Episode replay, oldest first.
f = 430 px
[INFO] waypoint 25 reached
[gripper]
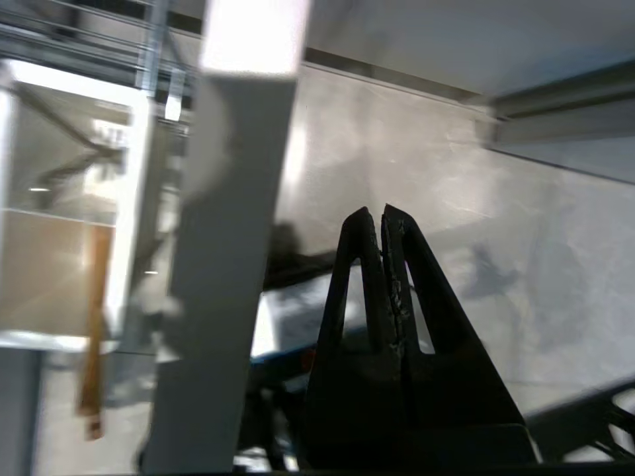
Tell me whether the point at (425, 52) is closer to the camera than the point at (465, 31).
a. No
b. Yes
a.
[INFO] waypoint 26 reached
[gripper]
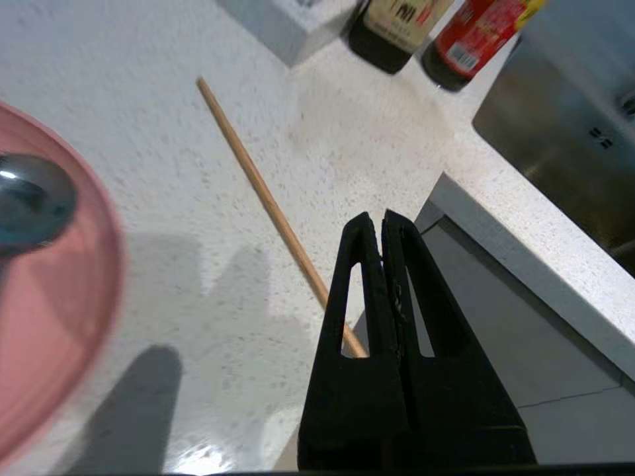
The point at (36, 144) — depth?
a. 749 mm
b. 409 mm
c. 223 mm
c.
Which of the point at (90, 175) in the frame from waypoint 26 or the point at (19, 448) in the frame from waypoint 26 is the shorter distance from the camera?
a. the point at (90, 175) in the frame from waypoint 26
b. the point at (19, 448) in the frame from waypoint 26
b.
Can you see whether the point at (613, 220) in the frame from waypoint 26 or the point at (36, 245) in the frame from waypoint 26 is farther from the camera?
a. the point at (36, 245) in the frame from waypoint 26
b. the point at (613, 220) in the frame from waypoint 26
b.
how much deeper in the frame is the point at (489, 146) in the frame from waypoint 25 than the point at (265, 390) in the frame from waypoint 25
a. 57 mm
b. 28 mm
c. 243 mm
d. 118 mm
c.
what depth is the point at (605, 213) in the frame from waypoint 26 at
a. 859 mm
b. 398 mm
a.
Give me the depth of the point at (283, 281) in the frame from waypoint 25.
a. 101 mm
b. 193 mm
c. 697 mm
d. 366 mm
c.
